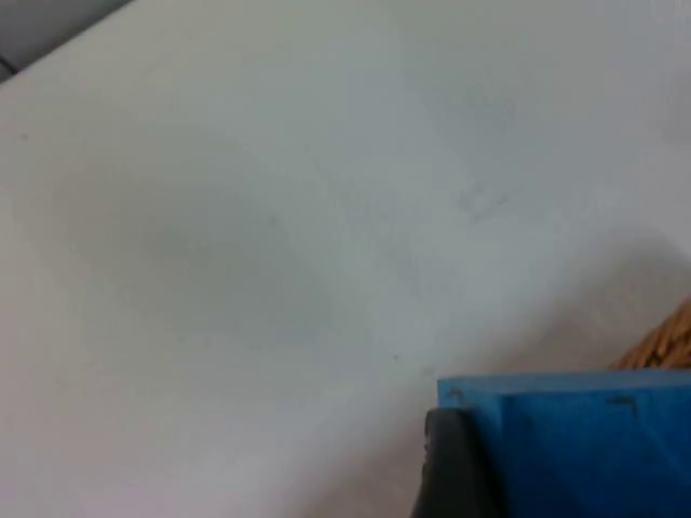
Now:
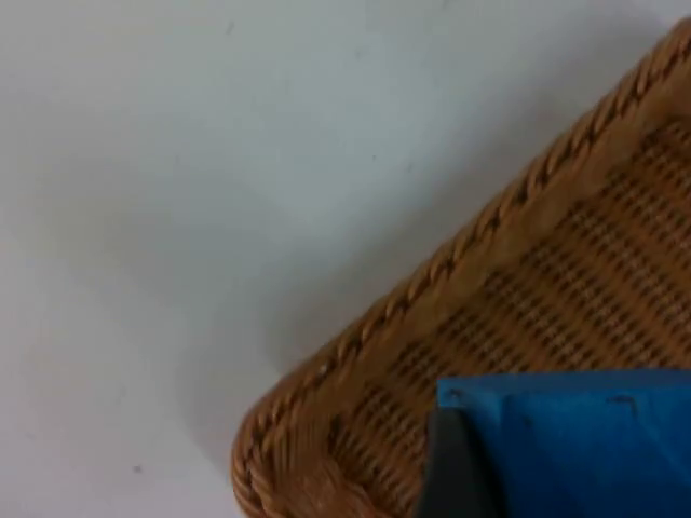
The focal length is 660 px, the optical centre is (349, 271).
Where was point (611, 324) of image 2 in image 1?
out of view
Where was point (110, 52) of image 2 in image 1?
[147, 245]
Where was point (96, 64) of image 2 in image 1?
[132, 256]
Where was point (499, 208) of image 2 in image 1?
hidden
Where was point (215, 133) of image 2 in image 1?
[240, 332]
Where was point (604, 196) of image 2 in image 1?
hidden
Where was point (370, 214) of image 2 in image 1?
[384, 426]
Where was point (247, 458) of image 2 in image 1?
out of view
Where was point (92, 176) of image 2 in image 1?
[115, 366]
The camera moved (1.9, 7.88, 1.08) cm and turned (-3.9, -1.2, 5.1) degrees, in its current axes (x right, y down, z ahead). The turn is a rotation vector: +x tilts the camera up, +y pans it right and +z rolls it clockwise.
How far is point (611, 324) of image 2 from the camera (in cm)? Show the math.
In image 1: out of view, so can't triangulate
Depth ~ 30.1 cm
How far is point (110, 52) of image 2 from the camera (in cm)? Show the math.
In image 1: (147, 245)
Lens distortion: small
With the camera's turn undone = (147, 245) rotated by (3.9, 1.2, -5.1) degrees = (158, 218)
Shift in y = 218 - 52 = 166 px
Pixels from centre = 218 - 271 = -53 px
Depth = (focal length * move down - pixels from centre * move ahead) / shift = (660 * 7.88 - (-53) * 1.08) / 166 = (5200.8 - (-57.24)) / 166 = 5258.04 / 166 = 31.7 cm
